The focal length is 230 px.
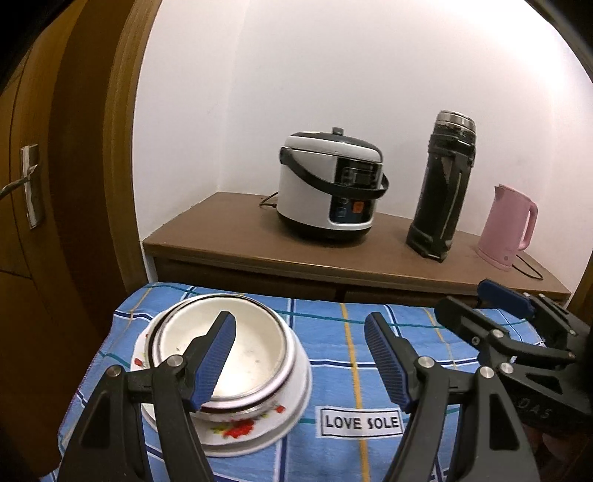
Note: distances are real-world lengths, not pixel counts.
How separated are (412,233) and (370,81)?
49.8 cm

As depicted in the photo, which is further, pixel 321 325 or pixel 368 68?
pixel 368 68

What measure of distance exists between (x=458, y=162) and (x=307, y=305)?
39.6 cm

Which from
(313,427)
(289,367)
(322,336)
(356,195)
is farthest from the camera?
(356,195)

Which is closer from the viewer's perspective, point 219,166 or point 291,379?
point 291,379

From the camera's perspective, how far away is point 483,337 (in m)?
0.08

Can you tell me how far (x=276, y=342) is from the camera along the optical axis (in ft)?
0.59

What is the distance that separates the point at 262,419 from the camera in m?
0.15

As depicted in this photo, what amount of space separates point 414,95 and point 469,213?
1.616 feet

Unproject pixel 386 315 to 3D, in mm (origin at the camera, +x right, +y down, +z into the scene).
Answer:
(139, 96, 334)

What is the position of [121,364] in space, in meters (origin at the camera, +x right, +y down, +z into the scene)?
(-0.208, 0.128, 0.181)

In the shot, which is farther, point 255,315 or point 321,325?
point 321,325

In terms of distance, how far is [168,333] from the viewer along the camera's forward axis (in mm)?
162

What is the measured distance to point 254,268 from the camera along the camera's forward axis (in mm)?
367

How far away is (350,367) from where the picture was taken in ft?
0.80

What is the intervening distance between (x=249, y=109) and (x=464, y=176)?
2.022ft

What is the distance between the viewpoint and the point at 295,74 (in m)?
0.54

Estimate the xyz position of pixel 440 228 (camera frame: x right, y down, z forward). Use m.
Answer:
(0.298, -0.056, 0.410)

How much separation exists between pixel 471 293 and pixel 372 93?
0.63 metres

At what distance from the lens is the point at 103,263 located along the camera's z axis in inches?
11.19

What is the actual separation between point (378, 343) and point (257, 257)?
0.29m

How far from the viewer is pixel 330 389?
8.47 inches

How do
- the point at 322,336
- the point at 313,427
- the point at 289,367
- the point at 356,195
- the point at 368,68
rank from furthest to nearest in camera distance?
the point at 368,68 → the point at 356,195 → the point at 322,336 → the point at 313,427 → the point at 289,367
